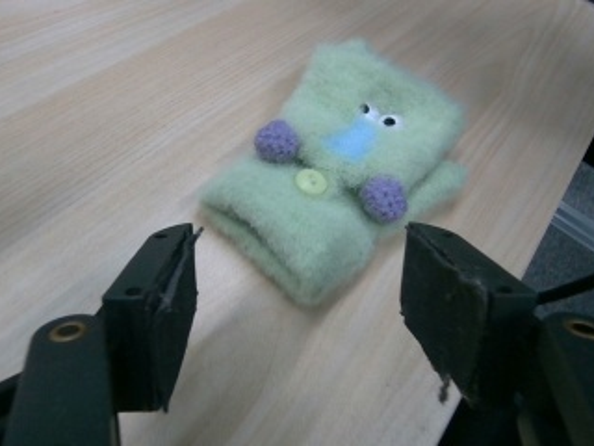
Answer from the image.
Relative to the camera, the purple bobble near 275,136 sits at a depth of 14.2 centimetres.
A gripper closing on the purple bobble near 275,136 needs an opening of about 1.6 centimetres.
